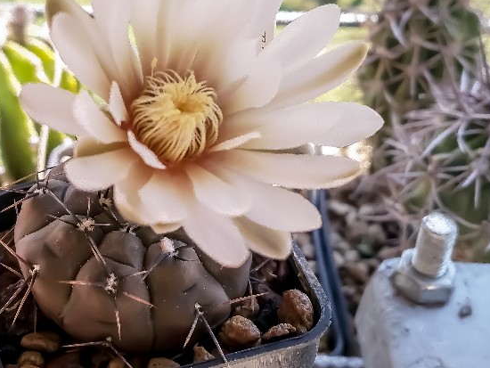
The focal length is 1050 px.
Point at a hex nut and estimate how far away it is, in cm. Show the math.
Pixel: (422, 282)
Opposite edges: (394, 272), (451, 292)
Span in pixels = sqrt((451 - 394)**2 + (292 - 272)**2) = 60 px
True span ~ 1.5 cm
Depth = focal length * true span / span in pixels = 1050 * 1.5 / 60 = 26.2 cm
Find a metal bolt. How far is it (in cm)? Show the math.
Pixel: (429, 263)
Opposite edges: (416, 303), (443, 215)
Span in pixels = sqrt((443 - 416)**2 + (303 - 215)**2) = 92 px
True span ~ 2.3 cm
Depth = focal length * true span / span in pixels = 1050 * 2.3 / 92 = 26.2 cm
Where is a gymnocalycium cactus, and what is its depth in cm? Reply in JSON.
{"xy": [180, 142], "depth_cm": 17.9}
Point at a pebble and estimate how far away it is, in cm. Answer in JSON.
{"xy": [297, 310], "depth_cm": 20.3}
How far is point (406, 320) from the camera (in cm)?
26.0
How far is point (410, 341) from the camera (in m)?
0.255
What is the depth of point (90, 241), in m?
0.191
